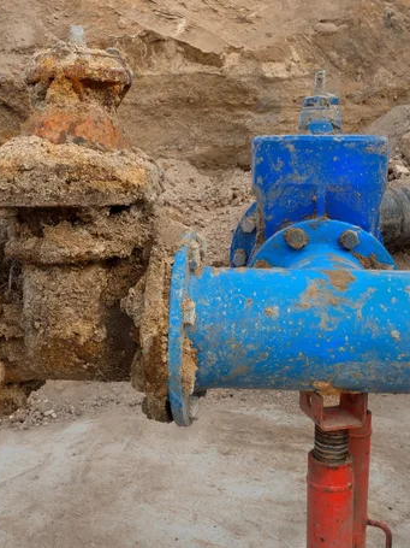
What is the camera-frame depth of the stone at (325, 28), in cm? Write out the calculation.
Edges: (313, 28), (339, 28)
Physical span across the line of sight ≈ 16.1 cm
Span in pixels = 339 − 313 = 26 px
Focal length ≈ 710 px
Depth = focal length × physical span / span in pixels = 710 × 16.1 / 26 = 439.7 cm
